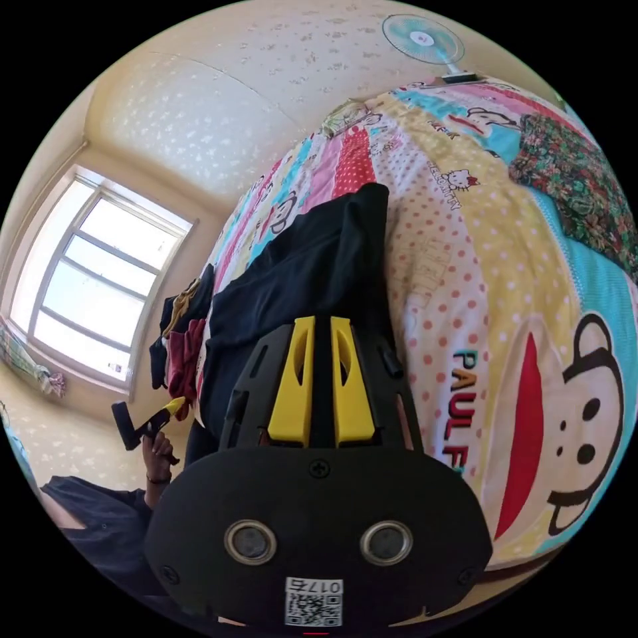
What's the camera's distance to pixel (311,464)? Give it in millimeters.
Approximately 46 millimeters.
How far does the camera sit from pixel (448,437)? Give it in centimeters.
Approximately 11.2 centimeters.
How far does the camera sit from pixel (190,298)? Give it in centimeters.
Approximately 78.7 centimeters.
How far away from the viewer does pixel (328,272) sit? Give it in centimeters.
Approximately 23.8 centimeters.
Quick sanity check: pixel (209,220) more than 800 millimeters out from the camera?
Yes.
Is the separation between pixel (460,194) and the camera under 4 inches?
No.
